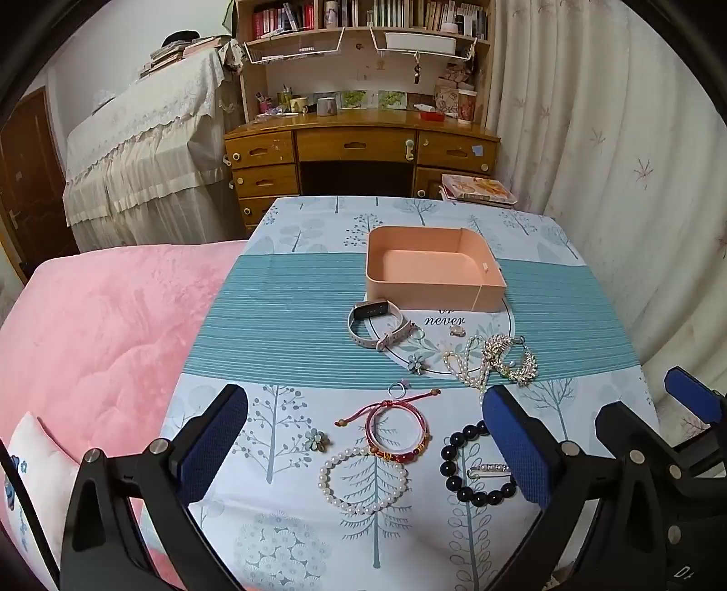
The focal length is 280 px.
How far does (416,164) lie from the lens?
1.031m

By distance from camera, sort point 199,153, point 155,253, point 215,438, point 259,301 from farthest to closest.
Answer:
point 199,153, point 155,253, point 259,301, point 215,438

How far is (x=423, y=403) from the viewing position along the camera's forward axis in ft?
0.891

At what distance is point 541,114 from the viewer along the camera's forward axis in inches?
25.12

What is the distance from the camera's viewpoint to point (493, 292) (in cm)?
32.4

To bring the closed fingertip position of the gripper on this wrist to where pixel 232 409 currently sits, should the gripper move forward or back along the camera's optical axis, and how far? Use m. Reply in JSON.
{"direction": "back", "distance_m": 0.038}

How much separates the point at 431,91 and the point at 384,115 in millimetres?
399

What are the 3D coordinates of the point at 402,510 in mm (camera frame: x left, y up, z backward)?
(-36, -179, -199)

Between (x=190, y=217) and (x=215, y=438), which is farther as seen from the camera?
(x=190, y=217)

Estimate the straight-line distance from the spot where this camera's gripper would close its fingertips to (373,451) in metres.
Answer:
0.138

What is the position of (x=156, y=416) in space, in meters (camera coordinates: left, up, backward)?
(0.368, -0.192, -0.373)

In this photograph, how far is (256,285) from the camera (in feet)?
1.291

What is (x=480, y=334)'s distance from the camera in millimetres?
327

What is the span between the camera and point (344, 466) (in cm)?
22.9

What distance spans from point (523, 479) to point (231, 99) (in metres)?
1.596

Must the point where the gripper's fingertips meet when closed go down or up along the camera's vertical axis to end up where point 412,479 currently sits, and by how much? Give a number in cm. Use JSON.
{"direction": "down", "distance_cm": 12.2}

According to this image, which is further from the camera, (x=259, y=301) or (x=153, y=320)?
(x=153, y=320)

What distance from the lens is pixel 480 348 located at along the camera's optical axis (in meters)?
0.314

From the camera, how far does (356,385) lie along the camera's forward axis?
0.288 metres

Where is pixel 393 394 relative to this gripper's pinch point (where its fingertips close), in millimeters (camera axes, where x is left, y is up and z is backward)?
(-33, -54, -148)

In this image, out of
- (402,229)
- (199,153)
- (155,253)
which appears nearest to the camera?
(402,229)

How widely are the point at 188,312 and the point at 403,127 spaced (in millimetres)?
981

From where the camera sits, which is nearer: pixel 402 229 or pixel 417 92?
pixel 402 229

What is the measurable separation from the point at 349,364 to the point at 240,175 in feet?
3.890

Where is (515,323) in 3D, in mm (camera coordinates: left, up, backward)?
(-209, -19, -338)

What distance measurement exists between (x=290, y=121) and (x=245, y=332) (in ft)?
3.641

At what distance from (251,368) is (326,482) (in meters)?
0.155
